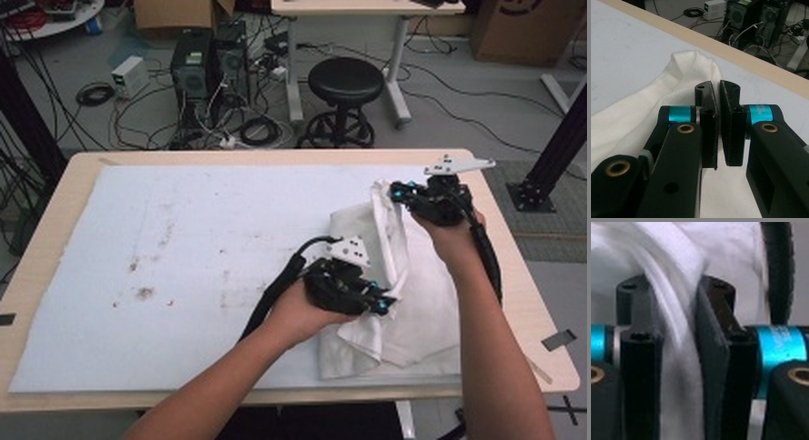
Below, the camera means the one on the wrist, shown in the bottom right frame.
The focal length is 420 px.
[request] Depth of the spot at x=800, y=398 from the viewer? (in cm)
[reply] Approx. 7.2 cm
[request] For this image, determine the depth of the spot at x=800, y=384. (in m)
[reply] Approx. 0.075 m
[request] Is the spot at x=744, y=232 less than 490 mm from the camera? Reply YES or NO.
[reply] YES
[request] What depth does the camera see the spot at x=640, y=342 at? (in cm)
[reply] Approx. 7.7 cm
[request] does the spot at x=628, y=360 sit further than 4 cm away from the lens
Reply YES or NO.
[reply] YES
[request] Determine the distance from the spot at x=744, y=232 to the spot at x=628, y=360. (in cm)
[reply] Approx. 23.3 cm
